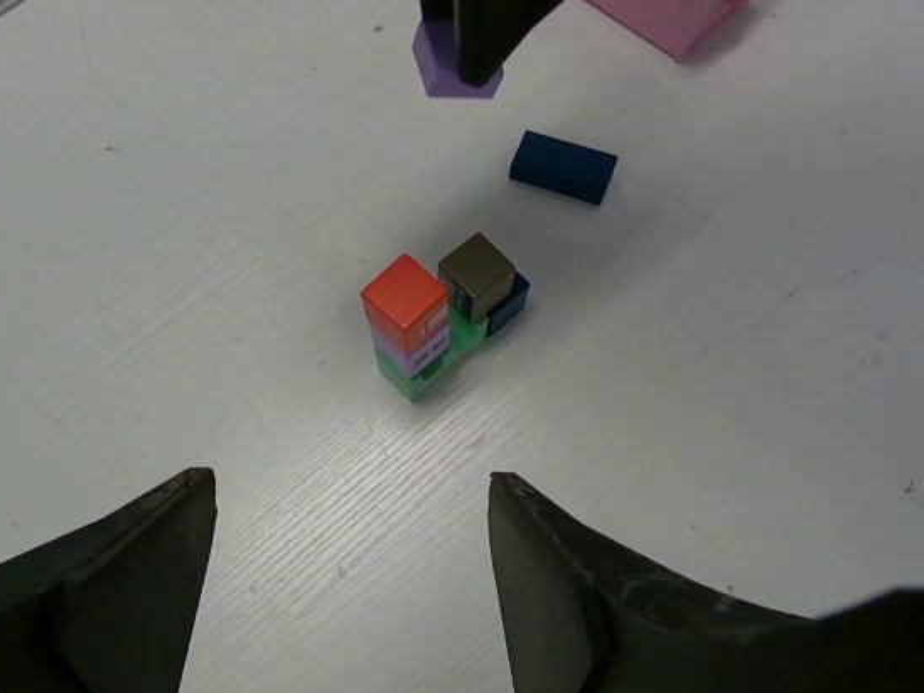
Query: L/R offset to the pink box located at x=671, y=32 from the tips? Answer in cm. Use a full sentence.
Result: The lateral offset of the pink box located at x=671, y=32 from the gripper fingertips is 19.7 centimetres right.
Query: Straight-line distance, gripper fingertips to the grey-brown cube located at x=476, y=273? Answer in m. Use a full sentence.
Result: The Euclidean distance from the gripper fingertips to the grey-brown cube located at x=476, y=273 is 0.214 metres.
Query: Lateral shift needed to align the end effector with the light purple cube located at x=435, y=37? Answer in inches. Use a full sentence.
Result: The sideways correction needed to align the end effector with the light purple cube located at x=435, y=37 is 1.2 inches right.
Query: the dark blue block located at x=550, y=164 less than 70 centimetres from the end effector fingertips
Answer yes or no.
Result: Yes.
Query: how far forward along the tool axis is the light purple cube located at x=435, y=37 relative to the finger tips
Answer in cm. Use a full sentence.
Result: The approach-axis offset between the TCP and the light purple cube located at x=435, y=37 is 20.6 centimetres.
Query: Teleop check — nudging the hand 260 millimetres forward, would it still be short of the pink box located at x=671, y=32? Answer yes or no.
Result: Yes.
